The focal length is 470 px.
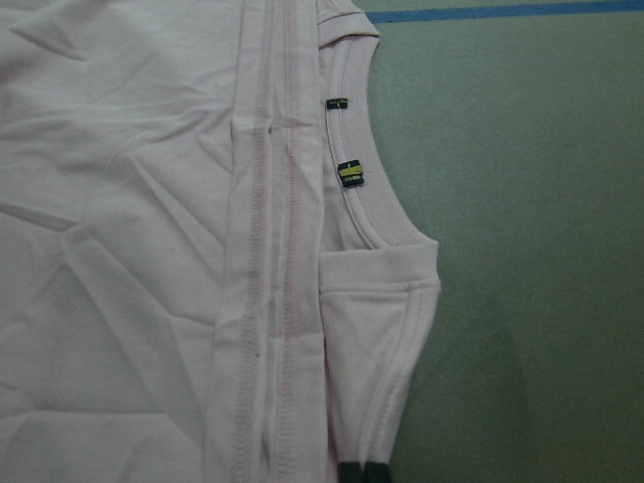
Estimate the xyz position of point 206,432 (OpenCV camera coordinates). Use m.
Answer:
(-0.050, 0.083, 0.201)

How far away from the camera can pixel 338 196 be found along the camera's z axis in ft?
0.817

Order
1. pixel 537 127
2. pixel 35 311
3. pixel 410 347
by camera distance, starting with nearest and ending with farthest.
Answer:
pixel 410 347
pixel 35 311
pixel 537 127

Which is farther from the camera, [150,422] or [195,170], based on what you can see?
[195,170]

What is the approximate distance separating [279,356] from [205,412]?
39mm

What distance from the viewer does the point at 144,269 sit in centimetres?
23.0

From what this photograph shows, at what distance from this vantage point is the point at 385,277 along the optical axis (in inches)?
8.73

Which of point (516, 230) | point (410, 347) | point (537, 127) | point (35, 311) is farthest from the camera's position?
point (537, 127)

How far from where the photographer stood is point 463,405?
20.8cm

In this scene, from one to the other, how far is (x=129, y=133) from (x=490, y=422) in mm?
238

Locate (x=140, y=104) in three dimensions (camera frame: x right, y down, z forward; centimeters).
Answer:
(-10.6, -7.9, 27.0)

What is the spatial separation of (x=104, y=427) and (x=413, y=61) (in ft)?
0.850

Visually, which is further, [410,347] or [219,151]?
[219,151]

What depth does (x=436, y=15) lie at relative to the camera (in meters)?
0.305

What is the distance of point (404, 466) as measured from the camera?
0.197 meters

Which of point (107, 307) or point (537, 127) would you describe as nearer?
point (107, 307)

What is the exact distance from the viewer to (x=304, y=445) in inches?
7.85

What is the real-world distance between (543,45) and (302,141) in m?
0.170

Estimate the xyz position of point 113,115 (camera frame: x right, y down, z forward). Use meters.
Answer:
(-0.121, -0.072, 0.267)

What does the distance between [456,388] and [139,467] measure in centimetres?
14.1

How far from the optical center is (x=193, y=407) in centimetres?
20.5

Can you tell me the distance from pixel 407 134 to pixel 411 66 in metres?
0.051

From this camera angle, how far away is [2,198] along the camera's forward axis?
24.4 centimetres
